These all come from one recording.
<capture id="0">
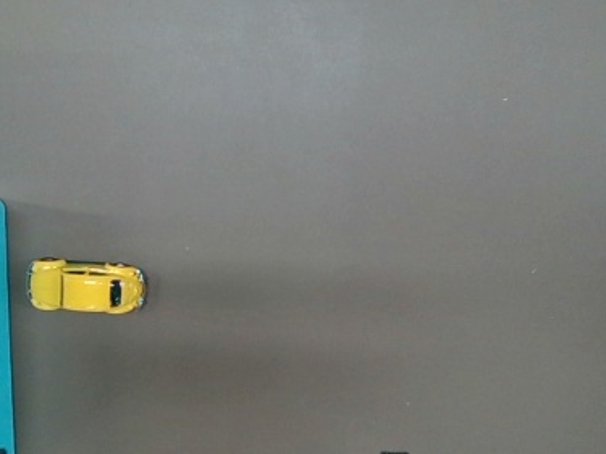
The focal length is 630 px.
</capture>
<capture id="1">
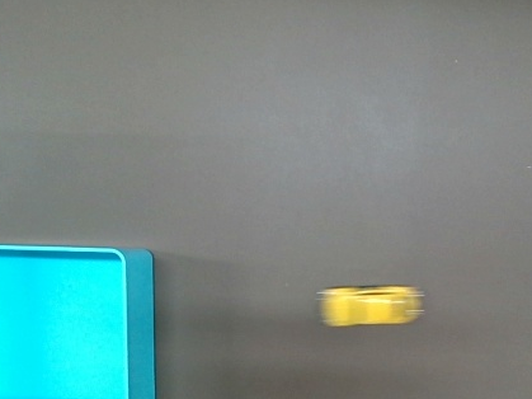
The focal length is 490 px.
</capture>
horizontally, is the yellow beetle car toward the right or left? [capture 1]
right
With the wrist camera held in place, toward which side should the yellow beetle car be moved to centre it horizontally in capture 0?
right
